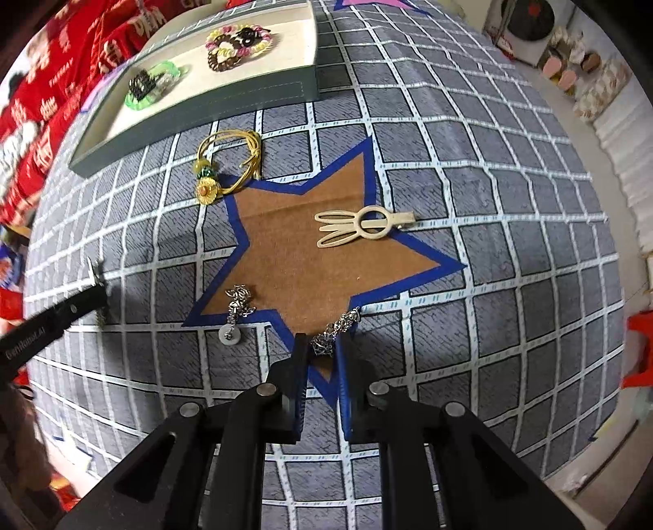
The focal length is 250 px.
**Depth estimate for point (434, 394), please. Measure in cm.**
About 11.8 cm.

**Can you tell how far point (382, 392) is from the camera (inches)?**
About 2.8 in.

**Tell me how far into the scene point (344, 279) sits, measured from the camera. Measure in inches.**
About 5.3 in.

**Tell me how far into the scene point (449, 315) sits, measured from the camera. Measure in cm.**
About 12.5 cm.

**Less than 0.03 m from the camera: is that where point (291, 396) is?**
No.

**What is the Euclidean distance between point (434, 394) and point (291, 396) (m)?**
About 0.090 m.

